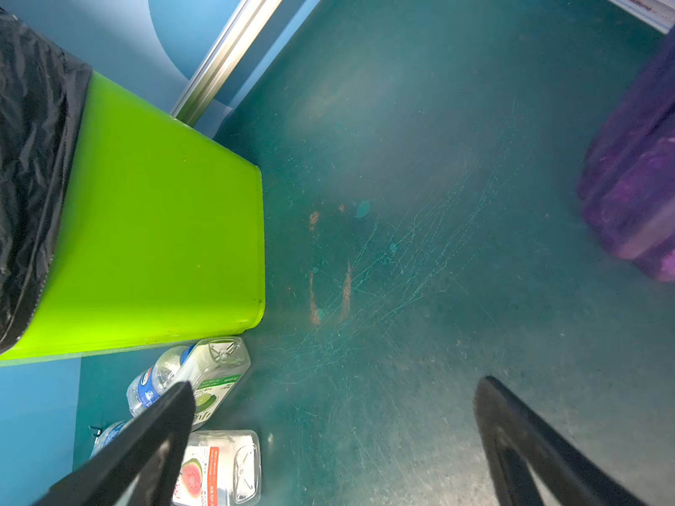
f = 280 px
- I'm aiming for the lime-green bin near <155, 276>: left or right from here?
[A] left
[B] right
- [A]
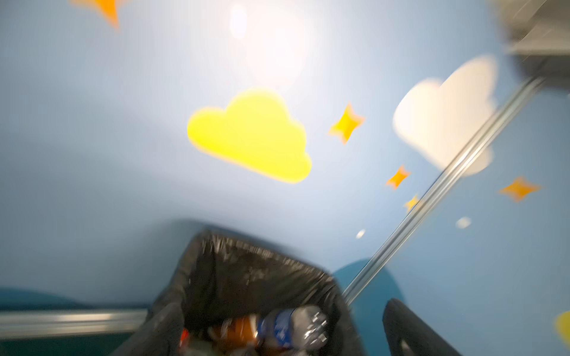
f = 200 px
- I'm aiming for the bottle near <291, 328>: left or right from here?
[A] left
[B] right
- [B]
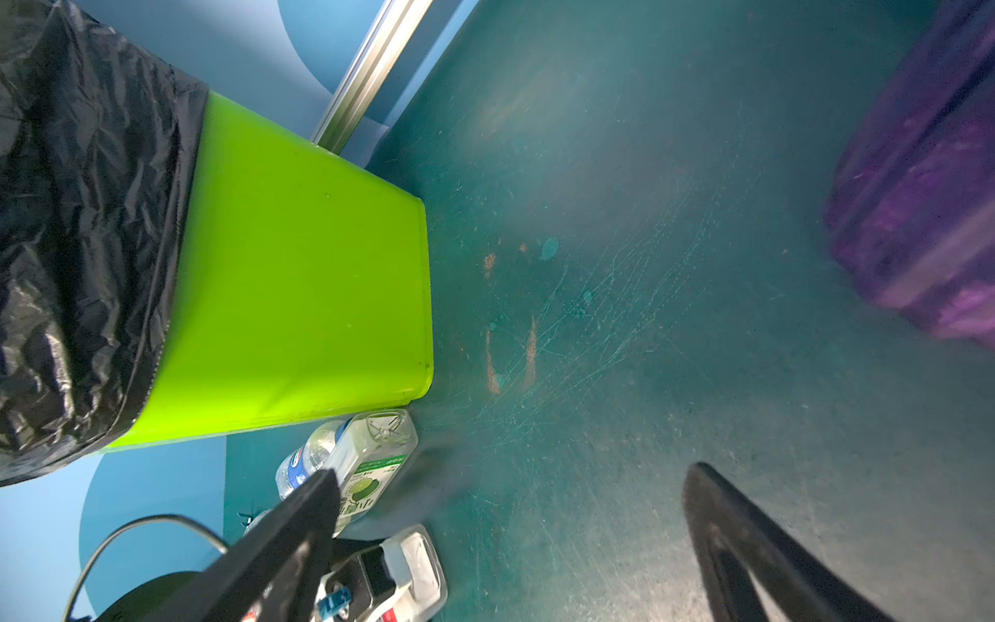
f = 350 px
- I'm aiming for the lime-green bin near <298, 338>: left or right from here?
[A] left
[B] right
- [A]
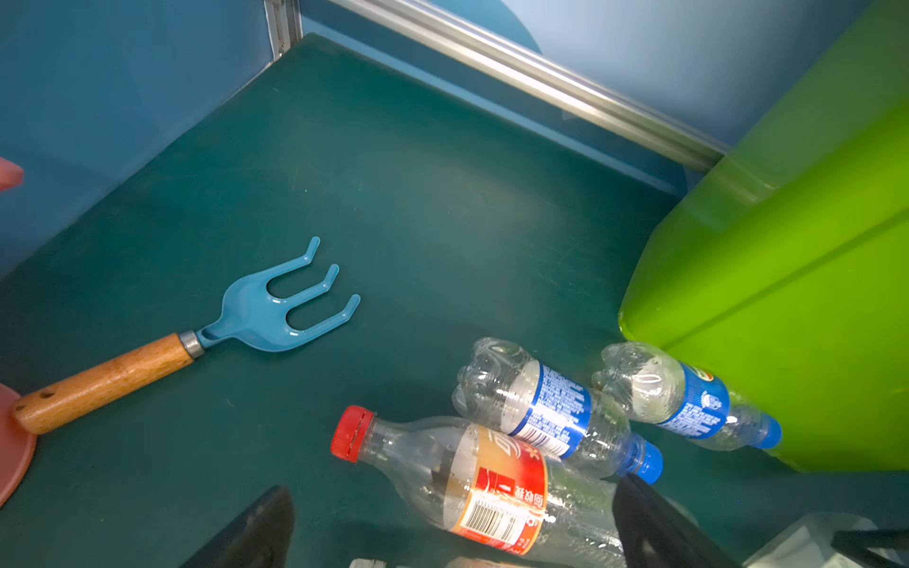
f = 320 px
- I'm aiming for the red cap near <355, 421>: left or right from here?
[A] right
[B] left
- [B]
